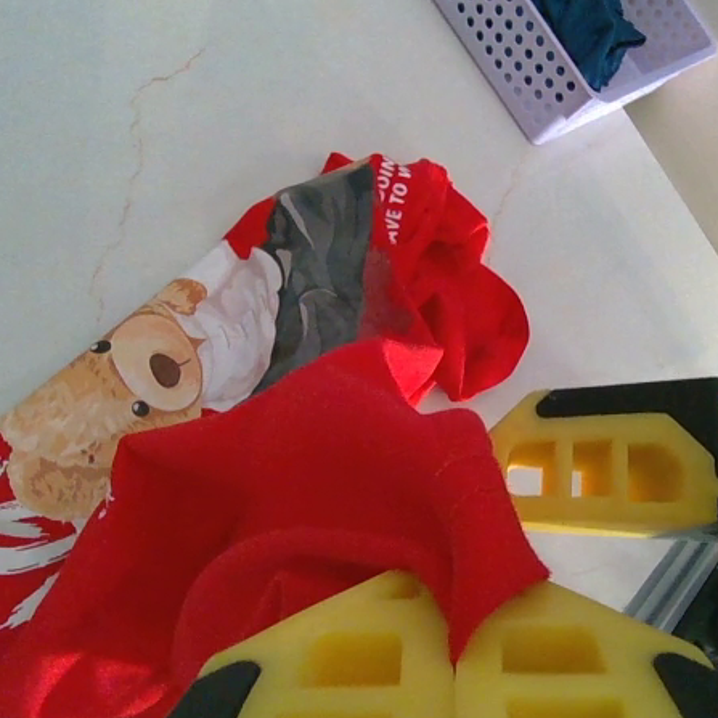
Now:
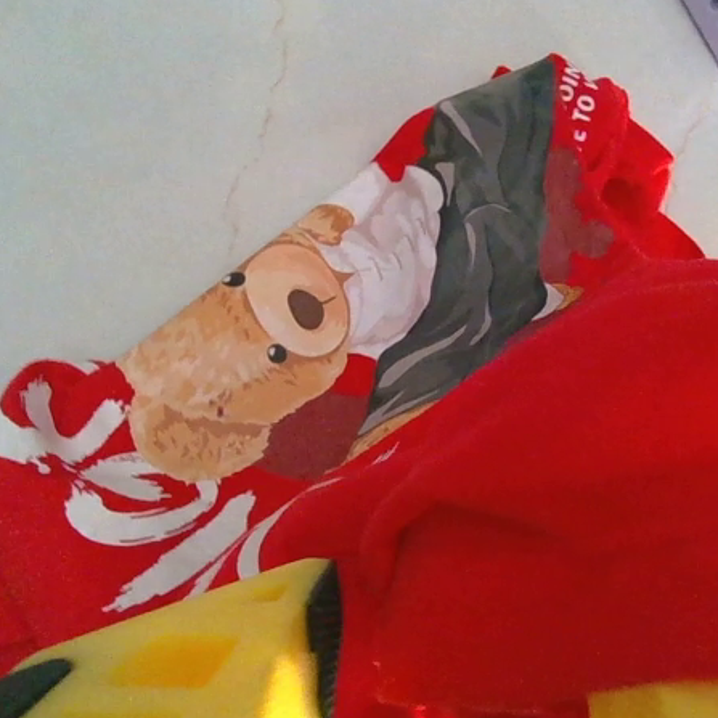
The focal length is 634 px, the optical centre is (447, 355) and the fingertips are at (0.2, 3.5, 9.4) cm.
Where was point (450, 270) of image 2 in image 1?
[286, 342]
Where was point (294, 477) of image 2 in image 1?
[158, 509]
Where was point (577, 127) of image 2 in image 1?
[394, 209]
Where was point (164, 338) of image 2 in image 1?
[38, 400]
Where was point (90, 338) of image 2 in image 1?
out of view
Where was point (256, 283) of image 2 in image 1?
[120, 349]
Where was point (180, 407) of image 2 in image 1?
[55, 458]
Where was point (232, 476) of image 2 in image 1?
[101, 512]
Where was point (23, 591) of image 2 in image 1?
out of view
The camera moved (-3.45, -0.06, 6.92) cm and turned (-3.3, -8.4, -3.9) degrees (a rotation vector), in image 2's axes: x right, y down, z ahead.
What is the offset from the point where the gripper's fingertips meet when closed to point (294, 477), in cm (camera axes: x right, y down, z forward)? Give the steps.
Match in image 1: (158, 509)
Lens distortion: small
Corrected for the turn = (158, 509) rotated by (3.3, 8.4, 3.9) degrees = (259, 448)
Shift in x = 259 - 294 = -35 px
Pixels from centre = 259 - 447 = -188 px
Depth = (focal length * move right - pixels from centre * move ahead) / shift = (634 * (-3.45) - (-188) * 6.92) / (-35) = (-2187.3 - (-1300.96)) / (-35) = -886.34 / (-35) = 25.3 cm
Right of the camera = (x - centre x) * depth / focal length = (294 - 447) * 25.3 / 634 = -6.1 cm
Down from the camera = (y - centre y) * depth / focal length = (477 - 355) * 25.3 / 634 = 4.9 cm
From the fingertips = (right, down, depth) - fingertips = (-6.1, 4.9, 25.3) - (0.2, 3.5, 9.4) = (-6.3, 1.4, 15.9) cm
If I closed now, would that point be between the fingertips? no
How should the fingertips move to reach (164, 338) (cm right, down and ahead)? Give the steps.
Match in image 1: (38, 400)
Lens distortion: small
Corrected for the turn = (38, 400) rotated by (3.3, 8.4, 3.9) degrees = (159, 339)
Shift in x = 159 - 164 = -5 px, too small to triangulate
Depth by eye ≈ 24.3 cm
Right of the camera = (x - centre x) * depth / focal length = (164 - 447) * 24.3 / 634 = -10.8 cm
Down from the camera = (y - centre y) * depth / focal length = (338 - 355) * 24.3 / 634 = -0.7 cm
From the fingertips = (right, down, depth) - fingertips = (-10.8, -0.7, 24.3) - (0.2, 3.5, 9.4) = (-11.0, -4.2, 14.9) cm
If I closed now, would that point be between the fingertips? no
